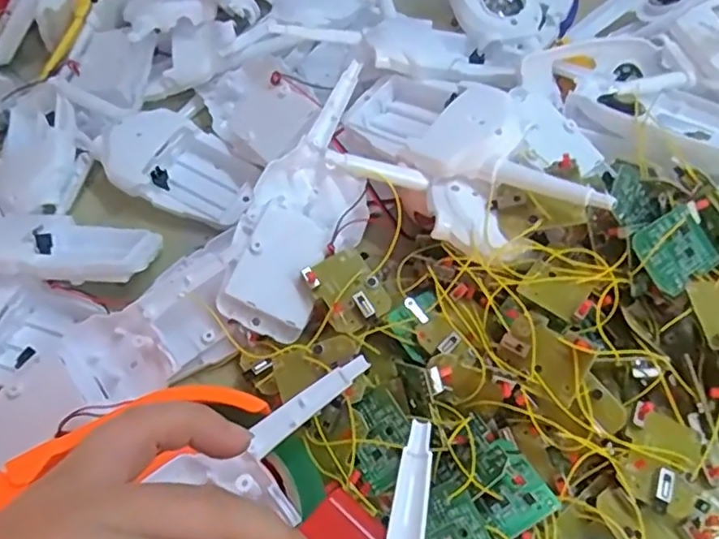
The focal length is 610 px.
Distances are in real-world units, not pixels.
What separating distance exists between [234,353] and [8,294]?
0.131 m

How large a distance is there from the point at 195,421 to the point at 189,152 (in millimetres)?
272

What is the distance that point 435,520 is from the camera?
10.78 inches

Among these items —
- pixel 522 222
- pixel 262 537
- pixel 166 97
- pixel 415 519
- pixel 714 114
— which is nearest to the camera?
pixel 262 537

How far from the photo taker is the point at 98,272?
1.125 ft

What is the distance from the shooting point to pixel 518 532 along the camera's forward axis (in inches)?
10.61

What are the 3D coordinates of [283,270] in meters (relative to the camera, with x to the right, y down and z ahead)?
(-0.040, 0.001, 0.323)

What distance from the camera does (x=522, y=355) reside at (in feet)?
0.973

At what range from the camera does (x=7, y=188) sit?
39.2cm

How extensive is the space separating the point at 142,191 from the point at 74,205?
0.185 feet

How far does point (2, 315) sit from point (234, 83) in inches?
8.25

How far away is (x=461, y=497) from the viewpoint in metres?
0.274

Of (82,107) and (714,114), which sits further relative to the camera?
(82,107)

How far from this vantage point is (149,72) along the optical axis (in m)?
0.445

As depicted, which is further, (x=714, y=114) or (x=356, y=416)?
(x=714, y=114)

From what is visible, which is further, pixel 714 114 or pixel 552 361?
pixel 714 114

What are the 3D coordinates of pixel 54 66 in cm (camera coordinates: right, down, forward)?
(-22.3, -14.9, 44.6)

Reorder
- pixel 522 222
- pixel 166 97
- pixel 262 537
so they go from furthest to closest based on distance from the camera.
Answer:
pixel 166 97 > pixel 522 222 > pixel 262 537

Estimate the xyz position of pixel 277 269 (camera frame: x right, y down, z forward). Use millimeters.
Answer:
(-43, 0, 322)

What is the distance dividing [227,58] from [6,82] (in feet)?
0.547

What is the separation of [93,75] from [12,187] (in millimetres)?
105

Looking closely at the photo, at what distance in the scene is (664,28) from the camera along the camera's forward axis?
1.321 feet

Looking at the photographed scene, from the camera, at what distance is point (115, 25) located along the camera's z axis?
45.0cm
